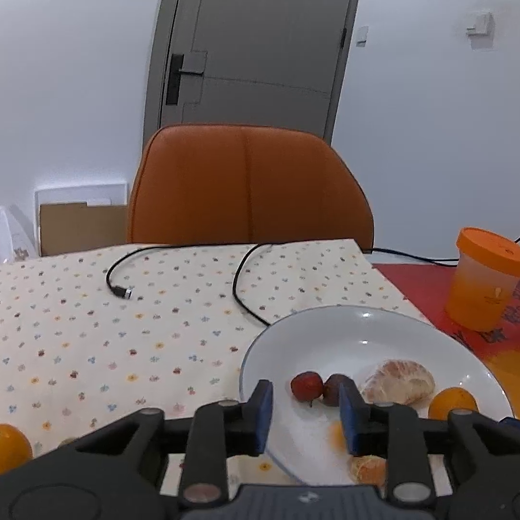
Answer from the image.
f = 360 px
Taking the plate at pixel (328, 339) as the fixed target, in which direction, right or left, must the orange-lidded cup at pixel (491, 266) travel within the frame? Answer: left
Which way, left or right, should the brown fruit at pixel (307, 385) be dragged across the image to reach the orange-lidded cup at pixel (491, 266)? Answer: right
Is the width of the brown fruit at pixel (307, 385) smaller than 0.4 inches? Answer: No
which way does the brown fruit at pixel (307, 385) move in the image to get to the orange-lidded cup at pixel (491, 266), up or down? Answer: up
